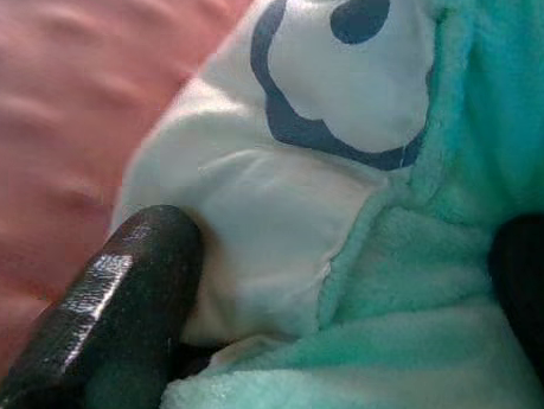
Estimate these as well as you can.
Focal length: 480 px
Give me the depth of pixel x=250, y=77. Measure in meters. 0.106
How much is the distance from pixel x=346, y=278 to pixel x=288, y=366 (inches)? 0.7
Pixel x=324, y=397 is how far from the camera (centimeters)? 7.2
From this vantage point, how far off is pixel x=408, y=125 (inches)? 3.2
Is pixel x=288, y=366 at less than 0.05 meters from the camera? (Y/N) N
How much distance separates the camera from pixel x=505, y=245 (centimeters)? 8.7
